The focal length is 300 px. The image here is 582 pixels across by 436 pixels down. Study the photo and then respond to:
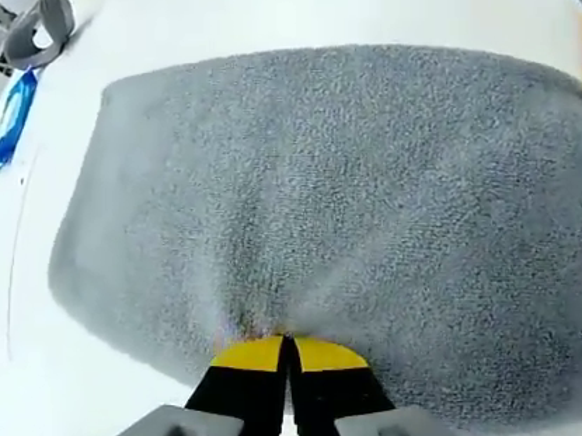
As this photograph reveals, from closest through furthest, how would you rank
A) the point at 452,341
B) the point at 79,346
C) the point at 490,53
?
the point at 452,341, the point at 490,53, the point at 79,346

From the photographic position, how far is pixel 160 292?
0.459 feet

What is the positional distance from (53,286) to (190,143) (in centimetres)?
18.0

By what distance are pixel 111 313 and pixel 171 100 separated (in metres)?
0.143

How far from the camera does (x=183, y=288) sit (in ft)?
0.442

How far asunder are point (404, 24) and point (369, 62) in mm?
51

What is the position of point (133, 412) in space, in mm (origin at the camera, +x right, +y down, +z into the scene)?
(-103, 129, 143)

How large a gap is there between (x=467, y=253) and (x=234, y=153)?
0.114 m

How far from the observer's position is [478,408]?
8.2cm

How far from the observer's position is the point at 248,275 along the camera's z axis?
124 mm

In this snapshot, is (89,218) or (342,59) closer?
(342,59)

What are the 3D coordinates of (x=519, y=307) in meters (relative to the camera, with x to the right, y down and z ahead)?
(0.089, 0.037, 0.087)

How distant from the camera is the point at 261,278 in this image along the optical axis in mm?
122

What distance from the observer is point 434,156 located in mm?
111

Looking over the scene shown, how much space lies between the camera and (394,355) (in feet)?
0.326

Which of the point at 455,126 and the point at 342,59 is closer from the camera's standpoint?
the point at 455,126

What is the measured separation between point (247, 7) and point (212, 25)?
0.032 metres

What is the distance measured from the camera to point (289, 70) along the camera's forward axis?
147 mm

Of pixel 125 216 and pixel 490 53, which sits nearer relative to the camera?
pixel 490 53

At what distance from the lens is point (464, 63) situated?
0.377 ft

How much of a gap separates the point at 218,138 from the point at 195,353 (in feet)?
0.360

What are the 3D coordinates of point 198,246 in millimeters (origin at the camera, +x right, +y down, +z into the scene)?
(-44, 13, 135)

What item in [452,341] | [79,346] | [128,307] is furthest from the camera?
[79,346]
